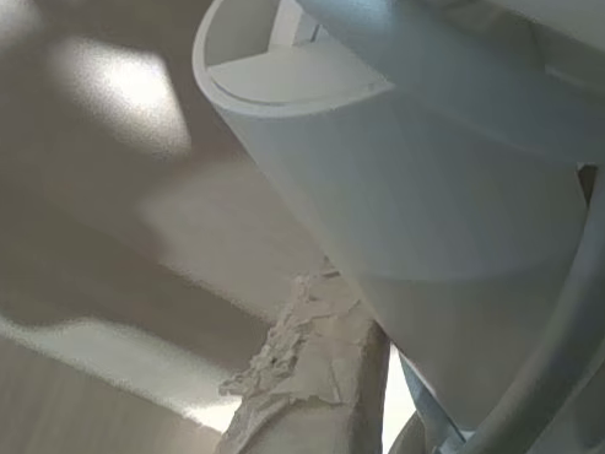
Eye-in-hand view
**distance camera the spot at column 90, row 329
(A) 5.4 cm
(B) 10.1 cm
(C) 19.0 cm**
(C)

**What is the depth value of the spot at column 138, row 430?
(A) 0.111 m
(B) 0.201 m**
(B)

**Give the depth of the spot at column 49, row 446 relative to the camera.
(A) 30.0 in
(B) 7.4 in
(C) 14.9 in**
(B)

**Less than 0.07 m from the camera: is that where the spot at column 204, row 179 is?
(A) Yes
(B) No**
(B)

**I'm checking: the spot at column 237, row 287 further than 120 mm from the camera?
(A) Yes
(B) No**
(A)

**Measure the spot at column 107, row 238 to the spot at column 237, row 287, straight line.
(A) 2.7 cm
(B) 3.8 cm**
(A)

